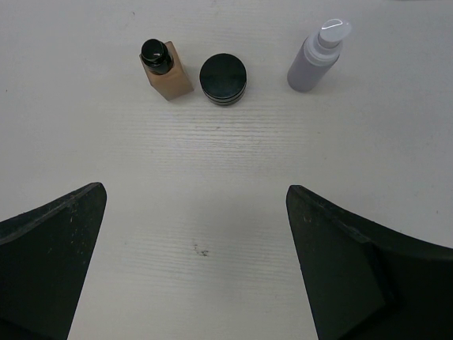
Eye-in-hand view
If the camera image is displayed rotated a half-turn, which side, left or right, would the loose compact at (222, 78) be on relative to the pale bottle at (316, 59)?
right
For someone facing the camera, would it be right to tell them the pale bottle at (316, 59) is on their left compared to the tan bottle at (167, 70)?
yes
